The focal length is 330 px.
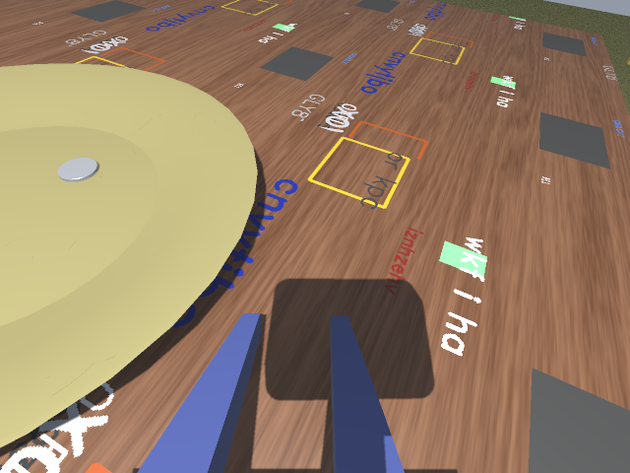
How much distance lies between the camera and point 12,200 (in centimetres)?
17.2

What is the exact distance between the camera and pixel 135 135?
21.5 cm

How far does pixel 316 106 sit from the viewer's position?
0.266m

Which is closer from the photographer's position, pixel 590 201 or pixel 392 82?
pixel 590 201

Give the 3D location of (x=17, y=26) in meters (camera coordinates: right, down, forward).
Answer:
(-0.301, -0.213, 0.332)

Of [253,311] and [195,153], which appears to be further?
[195,153]

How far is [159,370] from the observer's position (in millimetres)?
126

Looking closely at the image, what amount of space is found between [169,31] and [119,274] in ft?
1.056

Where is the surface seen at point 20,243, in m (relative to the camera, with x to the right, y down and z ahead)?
(-0.139, 0.003, 0.155)

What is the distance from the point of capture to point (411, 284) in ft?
0.525

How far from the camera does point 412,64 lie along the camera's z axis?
33.7cm

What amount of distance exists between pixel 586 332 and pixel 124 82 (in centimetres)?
31.5

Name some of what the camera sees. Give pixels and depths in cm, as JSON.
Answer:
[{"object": "coin", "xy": [78, 169], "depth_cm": 18.8}]

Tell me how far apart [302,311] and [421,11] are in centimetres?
49.8

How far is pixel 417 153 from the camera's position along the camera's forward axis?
233 mm

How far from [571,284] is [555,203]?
0.065 metres

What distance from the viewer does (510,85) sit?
32.0cm

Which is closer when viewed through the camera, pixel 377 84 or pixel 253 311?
pixel 253 311
